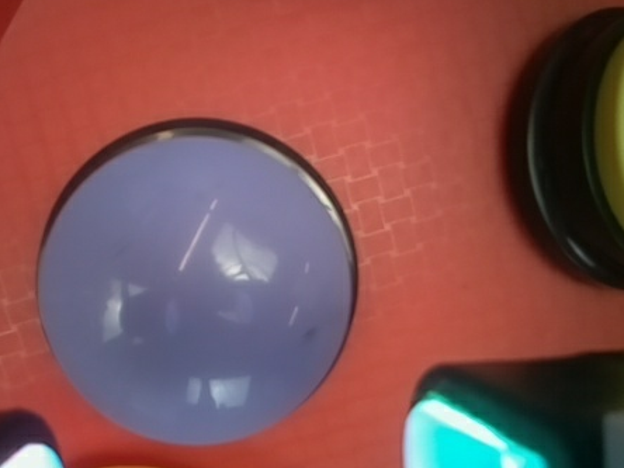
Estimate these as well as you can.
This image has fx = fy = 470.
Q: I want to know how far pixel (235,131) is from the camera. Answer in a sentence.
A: The estimated depth of pixel (235,131) from the camera is 11.0 cm.
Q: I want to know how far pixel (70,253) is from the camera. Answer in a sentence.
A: The estimated depth of pixel (70,253) from the camera is 9.2 cm.
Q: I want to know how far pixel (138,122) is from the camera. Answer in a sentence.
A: The estimated depth of pixel (138,122) from the camera is 12.2 cm.
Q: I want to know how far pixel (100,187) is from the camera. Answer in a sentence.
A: The estimated depth of pixel (100,187) from the camera is 9.3 cm.
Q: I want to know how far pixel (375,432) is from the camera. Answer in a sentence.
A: The estimated depth of pixel (375,432) from the camera is 13.9 cm.
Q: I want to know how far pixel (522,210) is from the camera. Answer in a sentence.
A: The estimated depth of pixel (522,210) from the camera is 14.5 cm.
